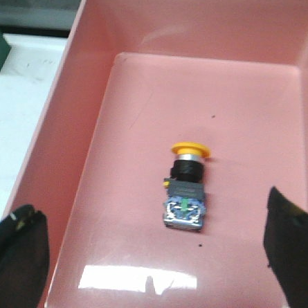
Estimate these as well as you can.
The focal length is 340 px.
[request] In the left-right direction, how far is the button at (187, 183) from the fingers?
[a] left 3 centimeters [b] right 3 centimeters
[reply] b
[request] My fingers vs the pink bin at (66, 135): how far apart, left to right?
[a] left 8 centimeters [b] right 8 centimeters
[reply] a
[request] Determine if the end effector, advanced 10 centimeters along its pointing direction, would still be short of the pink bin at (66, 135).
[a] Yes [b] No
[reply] a
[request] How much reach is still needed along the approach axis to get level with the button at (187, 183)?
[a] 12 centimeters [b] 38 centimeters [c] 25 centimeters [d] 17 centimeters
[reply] d
